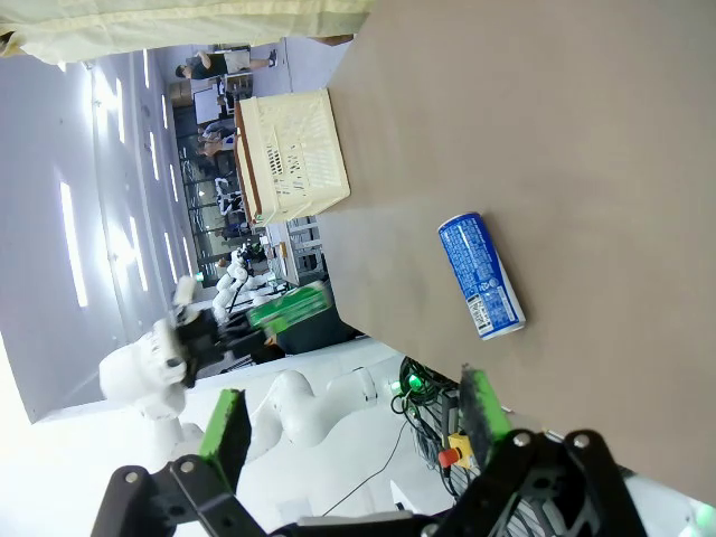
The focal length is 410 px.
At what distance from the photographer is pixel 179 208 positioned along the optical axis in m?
5.095

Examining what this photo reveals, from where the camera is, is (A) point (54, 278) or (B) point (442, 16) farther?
(A) point (54, 278)

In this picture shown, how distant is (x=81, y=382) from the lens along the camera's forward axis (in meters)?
2.303

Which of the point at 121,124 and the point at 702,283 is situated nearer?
the point at 702,283

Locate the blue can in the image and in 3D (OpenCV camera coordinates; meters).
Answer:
(478, 275), at (0.125, 0.000, 0.405)

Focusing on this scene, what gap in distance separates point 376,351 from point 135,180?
419.9 cm

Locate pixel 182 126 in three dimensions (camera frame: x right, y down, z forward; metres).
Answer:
(-2.452, -2.088, 5.045)

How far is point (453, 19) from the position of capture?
0.384 meters

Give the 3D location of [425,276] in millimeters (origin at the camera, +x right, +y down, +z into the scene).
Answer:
(106, 2, 621)

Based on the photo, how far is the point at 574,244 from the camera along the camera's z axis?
1.054 feet

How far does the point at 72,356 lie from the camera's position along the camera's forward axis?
7.519 feet

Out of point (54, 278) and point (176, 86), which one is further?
point (176, 86)

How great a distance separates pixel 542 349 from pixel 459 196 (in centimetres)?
20.9

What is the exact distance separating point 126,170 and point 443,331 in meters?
5.121

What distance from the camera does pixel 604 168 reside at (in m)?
0.268

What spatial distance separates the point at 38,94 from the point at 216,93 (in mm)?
3071

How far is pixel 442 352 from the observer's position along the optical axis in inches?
24.68

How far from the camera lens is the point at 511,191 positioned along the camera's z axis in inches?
15.26
